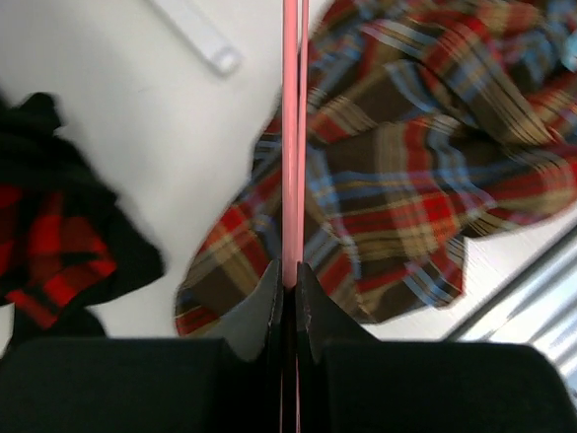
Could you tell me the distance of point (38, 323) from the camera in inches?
16.67

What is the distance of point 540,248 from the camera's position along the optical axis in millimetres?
372

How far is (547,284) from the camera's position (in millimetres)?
367

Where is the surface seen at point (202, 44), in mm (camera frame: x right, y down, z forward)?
(-95, -190, 427)

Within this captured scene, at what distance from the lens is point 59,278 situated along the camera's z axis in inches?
16.14

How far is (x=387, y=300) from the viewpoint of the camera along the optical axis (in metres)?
0.333

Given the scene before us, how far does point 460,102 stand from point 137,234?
1.116 ft

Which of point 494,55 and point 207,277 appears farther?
point 207,277

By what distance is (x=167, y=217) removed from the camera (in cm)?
43.9

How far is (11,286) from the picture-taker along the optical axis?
1.251ft

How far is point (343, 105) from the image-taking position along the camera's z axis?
325 millimetres

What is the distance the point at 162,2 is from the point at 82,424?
50.2 cm

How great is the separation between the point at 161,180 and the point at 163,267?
0.099 m

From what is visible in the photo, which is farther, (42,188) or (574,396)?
(574,396)

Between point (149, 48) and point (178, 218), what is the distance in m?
0.207

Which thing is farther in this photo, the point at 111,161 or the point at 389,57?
the point at 111,161

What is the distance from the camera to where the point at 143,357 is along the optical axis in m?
0.033

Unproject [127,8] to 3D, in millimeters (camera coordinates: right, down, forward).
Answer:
(-195, -253, 469)

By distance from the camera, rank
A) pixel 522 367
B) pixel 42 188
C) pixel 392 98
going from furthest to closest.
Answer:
1. pixel 392 98
2. pixel 42 188
3. pixel 522 367

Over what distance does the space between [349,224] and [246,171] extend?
161mm

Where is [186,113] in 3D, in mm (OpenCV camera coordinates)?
(-117, -118, 445)

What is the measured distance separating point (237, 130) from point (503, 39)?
0.270 m

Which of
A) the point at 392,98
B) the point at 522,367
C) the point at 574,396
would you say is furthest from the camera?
the point at 574,396
